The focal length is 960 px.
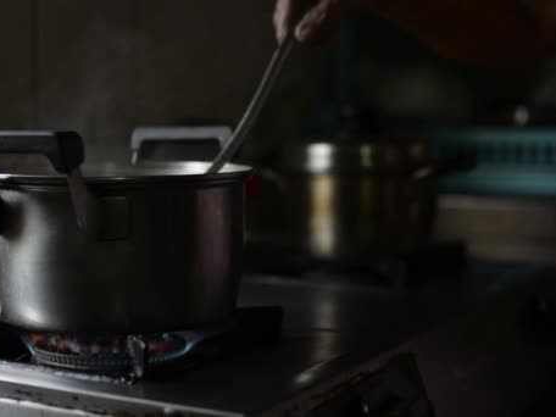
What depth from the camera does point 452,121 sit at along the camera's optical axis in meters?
2.12

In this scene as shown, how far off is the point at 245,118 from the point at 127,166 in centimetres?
15

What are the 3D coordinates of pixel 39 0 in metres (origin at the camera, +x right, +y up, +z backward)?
(-0.32, 0.28, -1.28)

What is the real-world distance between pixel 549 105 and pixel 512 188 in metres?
0.30

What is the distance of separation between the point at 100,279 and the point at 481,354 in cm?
50

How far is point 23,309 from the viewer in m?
0.81

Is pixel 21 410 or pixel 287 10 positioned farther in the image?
pixel 287 10

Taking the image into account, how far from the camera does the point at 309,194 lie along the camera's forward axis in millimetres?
1381

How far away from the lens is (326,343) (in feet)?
3.14

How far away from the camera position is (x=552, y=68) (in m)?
2.35

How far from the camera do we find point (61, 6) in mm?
1315

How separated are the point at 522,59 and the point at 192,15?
0.53 meters

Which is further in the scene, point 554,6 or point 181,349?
point 554,6

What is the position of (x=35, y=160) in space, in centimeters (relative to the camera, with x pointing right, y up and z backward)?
(-30, 6, -116)

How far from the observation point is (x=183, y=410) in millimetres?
699

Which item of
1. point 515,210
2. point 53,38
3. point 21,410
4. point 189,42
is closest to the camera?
point 21,410

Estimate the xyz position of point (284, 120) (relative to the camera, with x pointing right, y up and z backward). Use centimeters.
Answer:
(1, 18, -196)

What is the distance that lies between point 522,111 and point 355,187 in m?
0.86

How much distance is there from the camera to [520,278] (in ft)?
4.54

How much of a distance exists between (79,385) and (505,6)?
88 cm

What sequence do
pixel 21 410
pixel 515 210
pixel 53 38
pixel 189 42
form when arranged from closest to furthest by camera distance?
pixel 21 410 → pixel 53 38 → pixel 189 42 → pixel 515 210

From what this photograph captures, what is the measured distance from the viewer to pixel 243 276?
1.40 metres

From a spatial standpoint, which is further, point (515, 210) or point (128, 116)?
point (515, 210)
